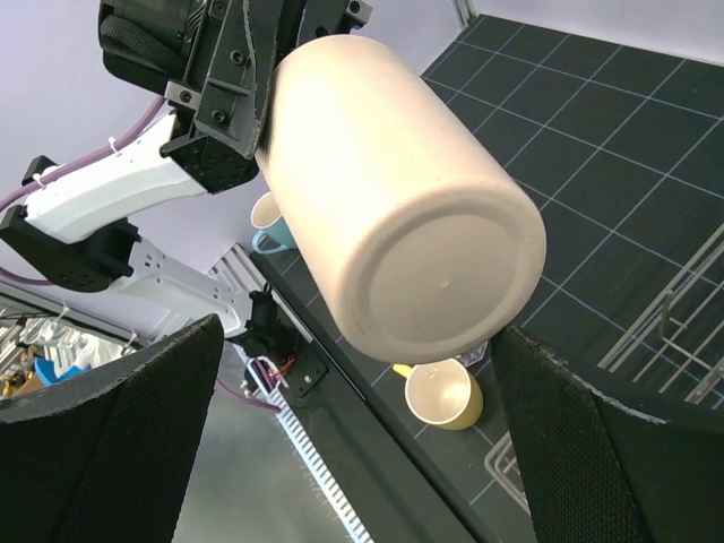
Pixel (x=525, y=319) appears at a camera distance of 61.0 cm.
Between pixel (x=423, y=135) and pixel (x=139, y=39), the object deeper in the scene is pixel (x=139, y=39).
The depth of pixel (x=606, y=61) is 73.5 cm.
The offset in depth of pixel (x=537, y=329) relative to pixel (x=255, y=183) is -33.7 cm.
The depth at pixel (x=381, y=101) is 14.2 cm.
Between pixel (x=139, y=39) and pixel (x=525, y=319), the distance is 53.9 cm.
